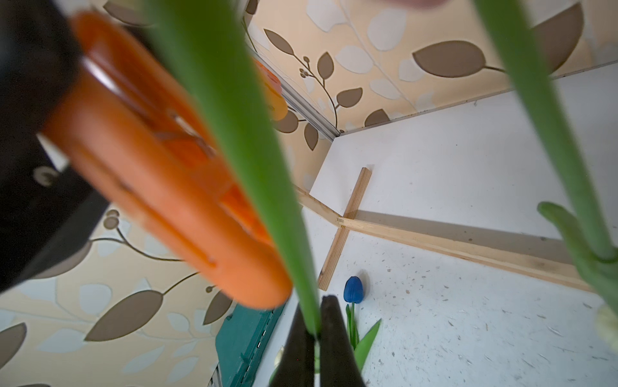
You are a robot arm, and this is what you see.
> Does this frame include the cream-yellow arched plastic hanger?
no
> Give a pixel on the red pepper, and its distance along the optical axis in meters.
not in the image
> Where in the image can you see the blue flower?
353,289
